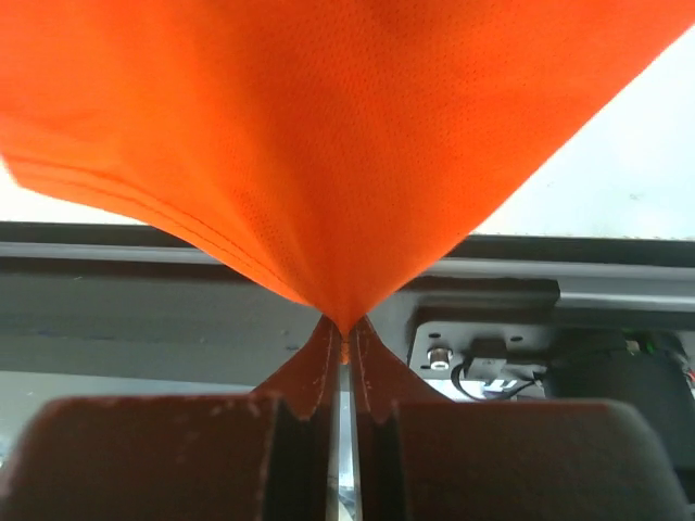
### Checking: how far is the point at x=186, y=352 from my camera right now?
27.4 centimetres or so.

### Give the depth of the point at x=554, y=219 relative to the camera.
I'd estimate 16.0 centimetres.

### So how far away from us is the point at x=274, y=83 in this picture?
10.7 centimetres or so.

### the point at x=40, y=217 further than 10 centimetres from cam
yes

